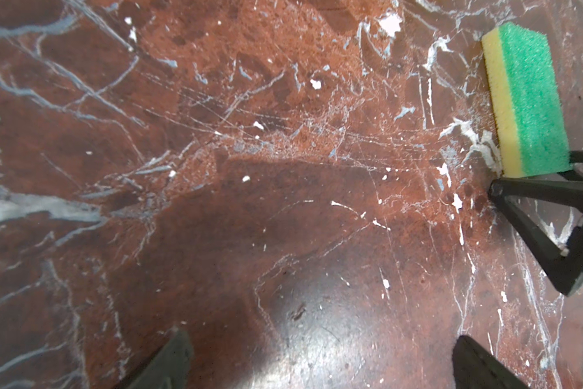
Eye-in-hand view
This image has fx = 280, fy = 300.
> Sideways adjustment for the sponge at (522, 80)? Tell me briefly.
16.4 cm right, more or less.
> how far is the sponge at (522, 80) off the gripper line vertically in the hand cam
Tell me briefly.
Jog 6.5 cm up.
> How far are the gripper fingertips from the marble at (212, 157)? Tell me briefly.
It's 8.7 cm.
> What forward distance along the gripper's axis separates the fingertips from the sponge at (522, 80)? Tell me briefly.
About 17.5 cm, forward only.
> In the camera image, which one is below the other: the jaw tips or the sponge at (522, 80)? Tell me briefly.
The jaw tips appear below the sponge at (522, 80) in the camera image.
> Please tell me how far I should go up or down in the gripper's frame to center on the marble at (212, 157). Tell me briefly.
Move 4.6 cm up.
